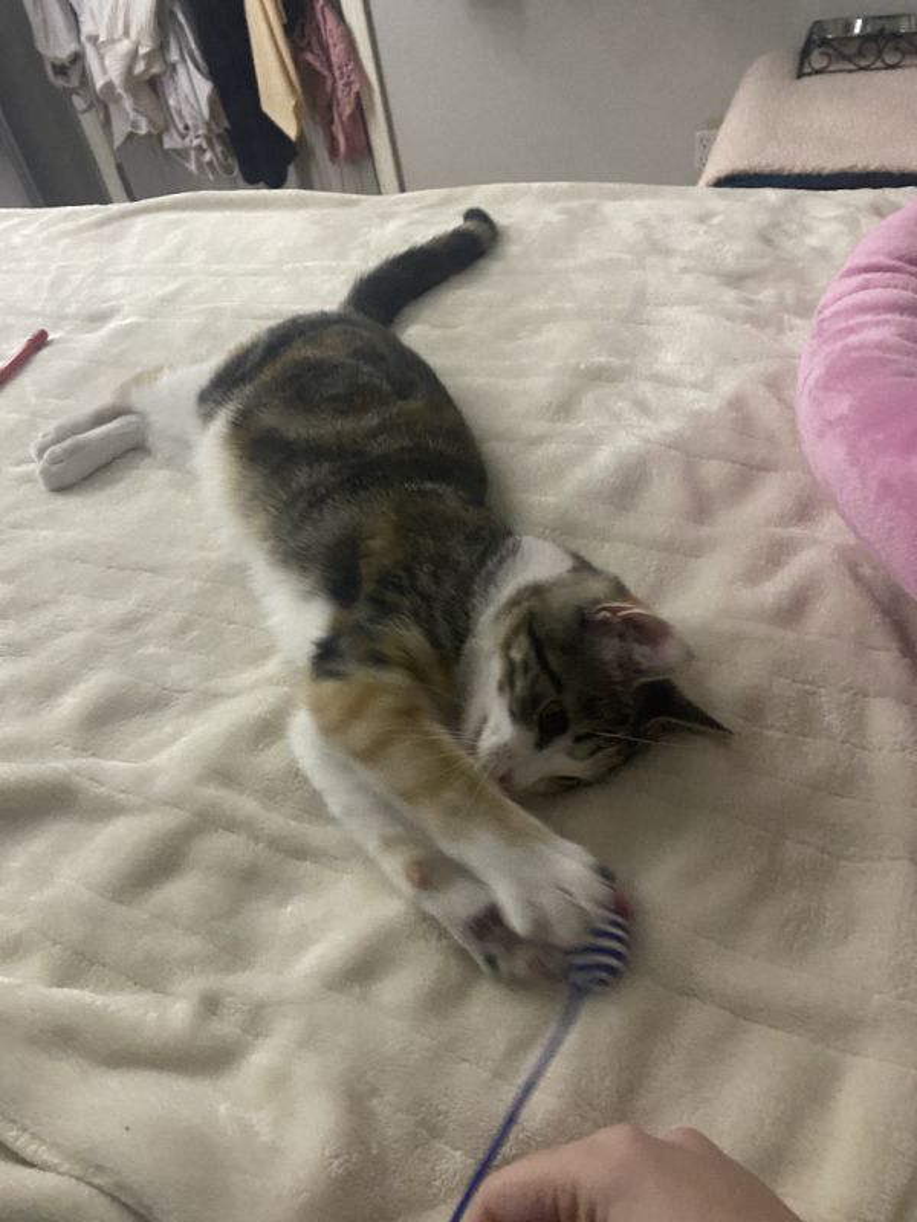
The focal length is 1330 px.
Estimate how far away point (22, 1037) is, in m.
0.582
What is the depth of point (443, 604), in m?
0.753
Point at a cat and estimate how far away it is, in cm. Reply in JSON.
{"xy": [425, 617], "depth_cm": 74.5}
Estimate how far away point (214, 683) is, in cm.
73.6
